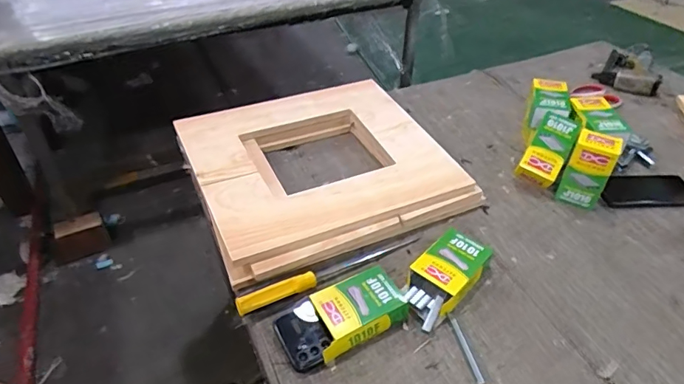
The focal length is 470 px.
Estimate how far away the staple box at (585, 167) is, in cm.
78.5
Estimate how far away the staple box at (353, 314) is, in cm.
61.9
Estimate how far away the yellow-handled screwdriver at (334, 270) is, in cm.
67.5
